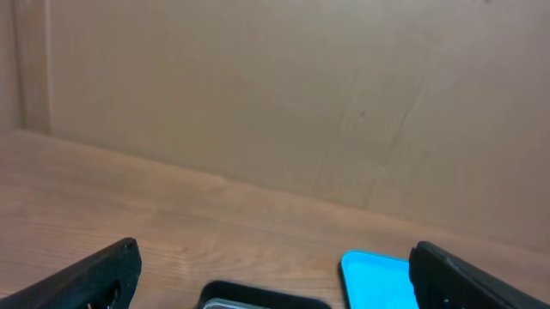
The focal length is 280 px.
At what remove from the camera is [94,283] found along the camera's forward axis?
7.2cm

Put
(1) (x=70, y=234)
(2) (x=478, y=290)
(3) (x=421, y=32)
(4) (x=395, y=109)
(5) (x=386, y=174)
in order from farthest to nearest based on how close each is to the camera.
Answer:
1. (5) (x=386, y=174)
2. (4) (x=395, y=109)
3. (3) (x=421, y=32)
4. (1) (x=70, y=234)
5. (2) (x=478, y=290)

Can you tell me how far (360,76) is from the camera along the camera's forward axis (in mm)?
611

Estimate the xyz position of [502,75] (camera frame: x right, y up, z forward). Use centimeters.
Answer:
(49.9, 17.6, 60.9)

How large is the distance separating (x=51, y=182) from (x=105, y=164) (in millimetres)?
111

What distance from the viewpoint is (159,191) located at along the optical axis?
58.4cm

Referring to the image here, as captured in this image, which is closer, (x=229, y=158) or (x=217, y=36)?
(x=217, y=36)

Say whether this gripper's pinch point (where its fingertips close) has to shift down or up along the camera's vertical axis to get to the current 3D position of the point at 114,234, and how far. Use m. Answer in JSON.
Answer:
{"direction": "down", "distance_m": 0.096}

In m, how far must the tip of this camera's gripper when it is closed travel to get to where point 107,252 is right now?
0.050

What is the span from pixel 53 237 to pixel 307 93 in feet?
1.733

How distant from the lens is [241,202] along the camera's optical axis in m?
0.626

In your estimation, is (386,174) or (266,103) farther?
(386,174)

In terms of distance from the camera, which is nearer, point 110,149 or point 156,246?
point 156,246

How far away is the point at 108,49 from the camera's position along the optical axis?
593 mm

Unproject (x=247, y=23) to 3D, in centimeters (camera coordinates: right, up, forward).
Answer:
(-6.0, 27.1, 57.2)

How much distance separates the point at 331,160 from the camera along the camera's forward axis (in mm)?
690

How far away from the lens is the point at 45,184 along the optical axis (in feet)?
1.689

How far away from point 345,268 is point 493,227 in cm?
53.9

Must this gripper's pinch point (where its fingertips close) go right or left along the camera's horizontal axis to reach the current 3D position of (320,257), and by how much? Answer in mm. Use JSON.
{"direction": "right", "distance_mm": 87}

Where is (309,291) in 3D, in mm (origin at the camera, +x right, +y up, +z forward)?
(55, -223, 456)

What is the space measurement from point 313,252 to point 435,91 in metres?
0.446

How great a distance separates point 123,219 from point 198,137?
252mm

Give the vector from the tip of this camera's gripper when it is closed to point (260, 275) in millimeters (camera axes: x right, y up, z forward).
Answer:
(-24, -164, 366)

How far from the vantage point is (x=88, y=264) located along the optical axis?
7.1cm

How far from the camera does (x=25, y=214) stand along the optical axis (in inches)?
17.50

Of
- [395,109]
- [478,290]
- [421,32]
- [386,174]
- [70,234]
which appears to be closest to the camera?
[478,290]

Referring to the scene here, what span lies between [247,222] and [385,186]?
37.4cm
